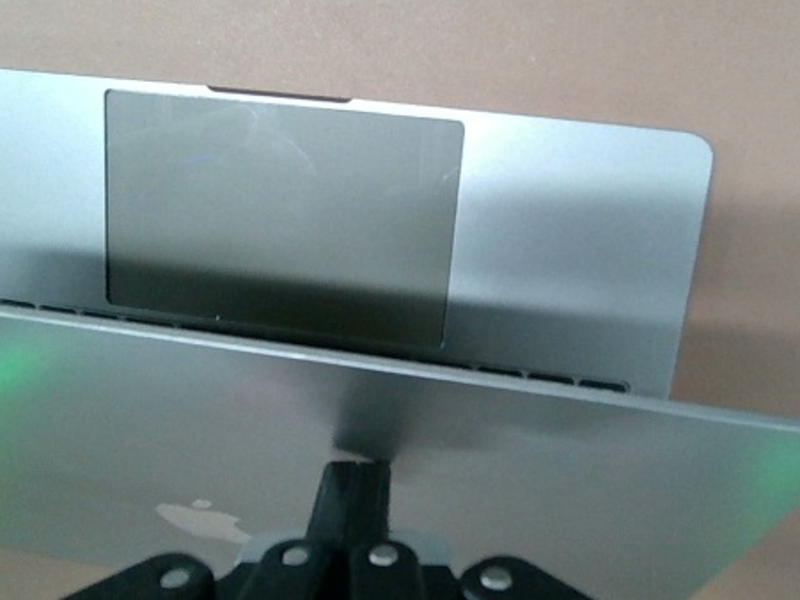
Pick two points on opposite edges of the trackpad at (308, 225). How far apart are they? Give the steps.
True size: about 13.4 cm
Opposite edges: (107, 206), (453, 239)
Apparent size = sqrt((453 - 107)^2 + (239 - 206)^2) = 348 px
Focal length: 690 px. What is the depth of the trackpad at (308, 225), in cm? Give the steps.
Depth = focal length * true size / apparent size = 690 * 13.4 / 348 = 26.6 cm
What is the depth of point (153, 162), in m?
0.26
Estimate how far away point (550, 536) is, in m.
0.17
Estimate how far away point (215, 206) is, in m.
0.26
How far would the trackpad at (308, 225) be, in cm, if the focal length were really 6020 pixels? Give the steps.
Depth = focal length * true size / apparent size = 6020 * 13.4 / 348 = 231.8 cm
